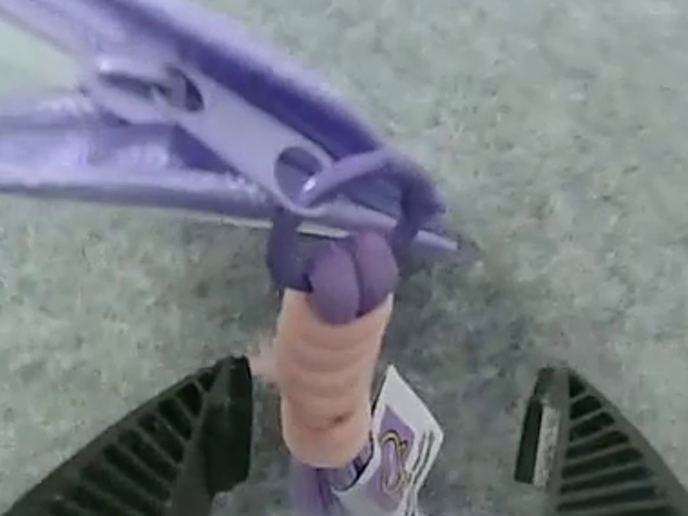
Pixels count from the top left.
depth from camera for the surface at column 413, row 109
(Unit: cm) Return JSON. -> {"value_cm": 32.5}
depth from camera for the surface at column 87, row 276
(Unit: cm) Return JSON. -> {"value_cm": 27.9}
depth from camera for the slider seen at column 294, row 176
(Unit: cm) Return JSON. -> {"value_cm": 12.2}
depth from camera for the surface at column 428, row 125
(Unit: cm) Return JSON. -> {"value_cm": 31.9}
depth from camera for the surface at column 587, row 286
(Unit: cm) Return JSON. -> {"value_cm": 26.9}
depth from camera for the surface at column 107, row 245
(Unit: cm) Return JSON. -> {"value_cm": 28.7}
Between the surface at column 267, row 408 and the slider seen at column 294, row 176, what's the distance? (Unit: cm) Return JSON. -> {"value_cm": 13.7}
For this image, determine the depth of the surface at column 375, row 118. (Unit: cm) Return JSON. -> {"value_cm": 32.3}
